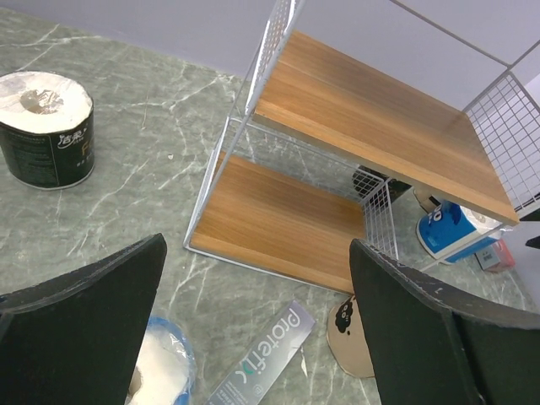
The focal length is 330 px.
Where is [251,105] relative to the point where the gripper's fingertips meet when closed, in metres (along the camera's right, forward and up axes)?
(-0.009, 0.119, 0.098)

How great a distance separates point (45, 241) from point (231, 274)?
228mm

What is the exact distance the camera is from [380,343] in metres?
0.106

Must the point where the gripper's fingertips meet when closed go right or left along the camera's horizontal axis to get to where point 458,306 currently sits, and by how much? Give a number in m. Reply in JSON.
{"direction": "right", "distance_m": 0.049}

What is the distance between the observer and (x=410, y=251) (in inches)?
25.04

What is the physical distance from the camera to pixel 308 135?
27.7cm

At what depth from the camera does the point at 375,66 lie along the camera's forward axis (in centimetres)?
77.1

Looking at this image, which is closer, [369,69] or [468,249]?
[369,69]

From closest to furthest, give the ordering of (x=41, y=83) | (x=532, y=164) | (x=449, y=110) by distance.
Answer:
1. (x=41, y=83)
2. (x=449, y=110)
3. (x=532, y=164)

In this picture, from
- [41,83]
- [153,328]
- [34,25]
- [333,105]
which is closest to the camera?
[153,328]

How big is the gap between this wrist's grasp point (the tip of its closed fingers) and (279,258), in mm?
343

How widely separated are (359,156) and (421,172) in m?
0.071

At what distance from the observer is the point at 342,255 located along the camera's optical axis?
542mm

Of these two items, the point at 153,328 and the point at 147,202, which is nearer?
the point at 153,328

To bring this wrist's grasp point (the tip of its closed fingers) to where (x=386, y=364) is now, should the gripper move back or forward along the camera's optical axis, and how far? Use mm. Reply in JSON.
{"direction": "back", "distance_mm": 48}

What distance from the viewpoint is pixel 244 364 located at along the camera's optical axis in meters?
0.358

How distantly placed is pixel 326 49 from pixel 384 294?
0.360 metres

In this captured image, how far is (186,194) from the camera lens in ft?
1.632

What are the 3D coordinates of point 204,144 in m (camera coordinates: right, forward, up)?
(-0.111, 0.571, 0.104)

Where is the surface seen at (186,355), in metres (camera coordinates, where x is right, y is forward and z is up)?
(-0.067, 0.267, -0.123)

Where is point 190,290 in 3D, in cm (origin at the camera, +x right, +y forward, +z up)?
(-10.0, 41.8, -10.9)

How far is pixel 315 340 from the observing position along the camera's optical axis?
0.451 metres

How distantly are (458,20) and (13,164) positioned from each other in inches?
33.11

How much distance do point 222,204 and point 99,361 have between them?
408 millimetres

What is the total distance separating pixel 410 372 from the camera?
0.084m

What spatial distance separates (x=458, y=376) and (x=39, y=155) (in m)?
0.430
